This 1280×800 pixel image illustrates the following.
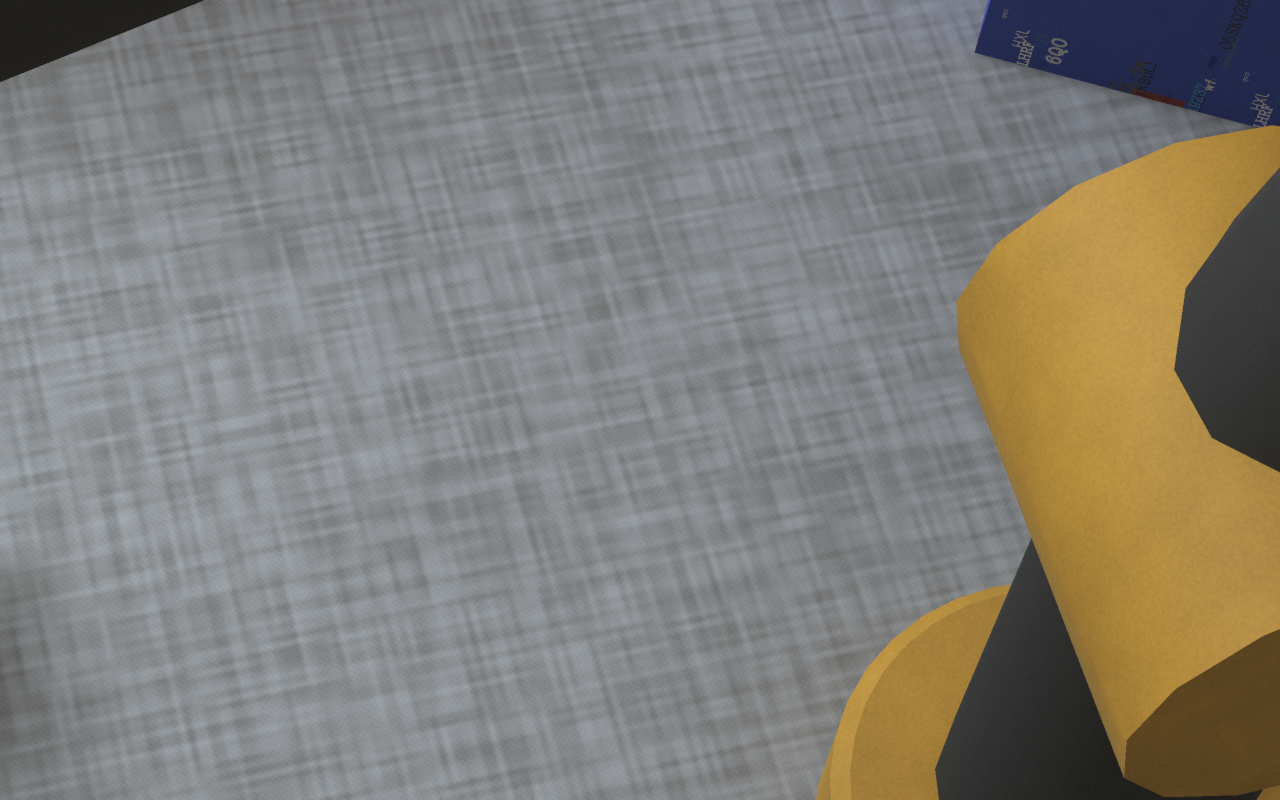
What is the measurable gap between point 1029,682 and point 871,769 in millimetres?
88

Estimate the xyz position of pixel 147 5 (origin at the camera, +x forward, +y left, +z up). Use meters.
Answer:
(0.307, 0.048, 0.038)

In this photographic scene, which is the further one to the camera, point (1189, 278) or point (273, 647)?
point (273, 647)

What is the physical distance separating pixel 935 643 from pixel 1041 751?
0.09 metres

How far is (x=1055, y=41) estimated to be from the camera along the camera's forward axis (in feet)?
2.78

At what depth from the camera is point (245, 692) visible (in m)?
0.74

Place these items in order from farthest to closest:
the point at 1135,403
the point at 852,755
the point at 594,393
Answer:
the point at 594,393
the point at 852,755
the point at 1135,403

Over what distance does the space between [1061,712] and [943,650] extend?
0.347ft

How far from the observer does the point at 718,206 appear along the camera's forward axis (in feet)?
2.71

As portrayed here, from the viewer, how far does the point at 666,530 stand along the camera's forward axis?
0.78 m

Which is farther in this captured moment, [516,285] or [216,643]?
[516,285]

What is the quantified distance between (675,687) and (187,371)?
146mm

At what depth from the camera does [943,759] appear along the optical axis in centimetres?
70.4

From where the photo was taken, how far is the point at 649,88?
84.4 cm

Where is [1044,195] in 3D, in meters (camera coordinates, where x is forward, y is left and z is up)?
(0.839, -0.107, 0.054)

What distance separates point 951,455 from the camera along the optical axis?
0.80m

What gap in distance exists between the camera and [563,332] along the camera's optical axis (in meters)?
0.80

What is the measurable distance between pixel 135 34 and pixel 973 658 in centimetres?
28.3

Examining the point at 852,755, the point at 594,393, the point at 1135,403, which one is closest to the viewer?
the point at 1135,403

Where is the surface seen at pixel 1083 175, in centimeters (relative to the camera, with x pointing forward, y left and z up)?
(84.3, -11.8, 6.0)

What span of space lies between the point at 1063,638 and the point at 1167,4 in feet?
0.88

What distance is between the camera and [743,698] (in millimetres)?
756
